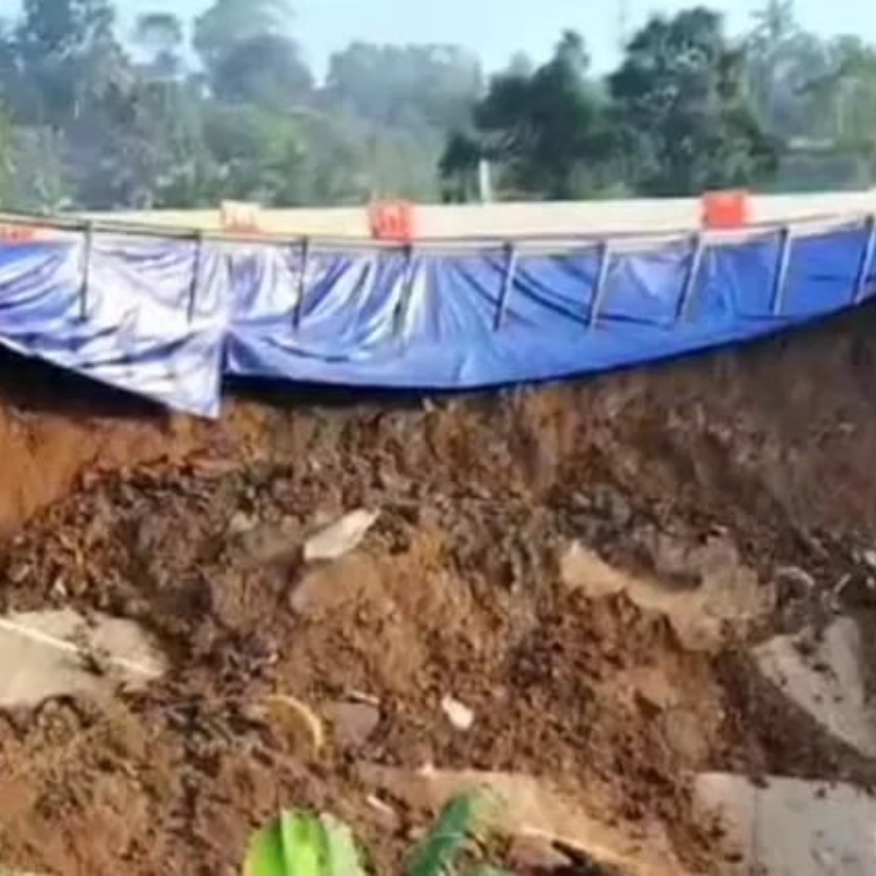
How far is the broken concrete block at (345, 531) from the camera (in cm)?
1101.6
